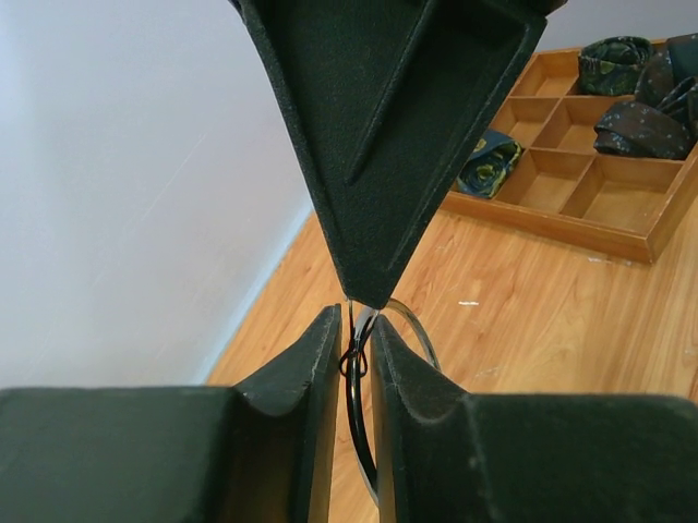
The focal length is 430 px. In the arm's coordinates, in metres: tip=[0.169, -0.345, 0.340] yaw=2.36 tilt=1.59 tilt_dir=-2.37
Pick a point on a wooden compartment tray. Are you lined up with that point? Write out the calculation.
Wooden compartment tray: pixel (616, 206)
Where the gripper would land, going straight down: (585, 504)
Offset right in the image ≈ 0.125 m
Offset up in the image ≈ 0.275 m
Image right, in the arm's axes = (cos(yaw), sin(yaw)) = (cos(2.36), sin(2.36)) = (-0.710, 0.704)
Image up, in the arm's axes = (-sin(yaw), cos(yaw)) = (-0.704, -0.710)
Move = offset right × image right + offset up × image up = 0.125 × (-0.710, 0.704) + 0.275 × (-0.704, -0.710) = (-0.282, -0.107) m
Goal = tip + move = (0.169, -0.345) + (-0.282, -0.107) = (-0.113, -0.452) m
Distance to move = √((-0.282)² + (-0.107)²) = 0.302 m
Lined up (within 0.02 m)? 0.302 ≥ 0.02, so no
